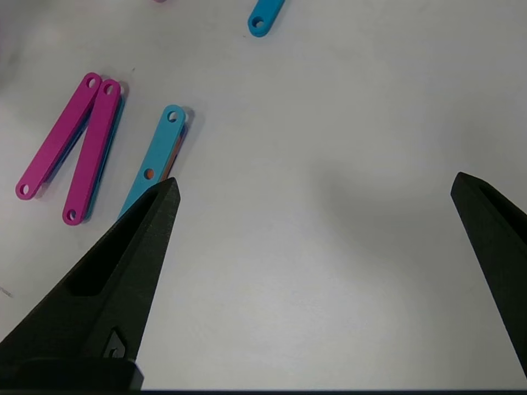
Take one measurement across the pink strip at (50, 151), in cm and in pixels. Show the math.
Physical span: about 12.9 cm
Edges: (21, 199), (98, 75)
Span in pixels = sqrt((98 - 21)^2 + (199 - 75)^2) = 146 px
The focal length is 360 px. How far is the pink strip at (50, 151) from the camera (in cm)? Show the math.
Depth = focal length * physical span / span in pixels = 360 * 12.9 / 146 = 31.8 cm
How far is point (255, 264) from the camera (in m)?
0.27
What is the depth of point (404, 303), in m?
0.24
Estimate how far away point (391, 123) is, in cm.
26.1
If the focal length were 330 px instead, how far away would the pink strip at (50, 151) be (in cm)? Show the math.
Depth = focal length * physical span / span in pixels = 330 * 12.9 / 146 = 29.2 cm
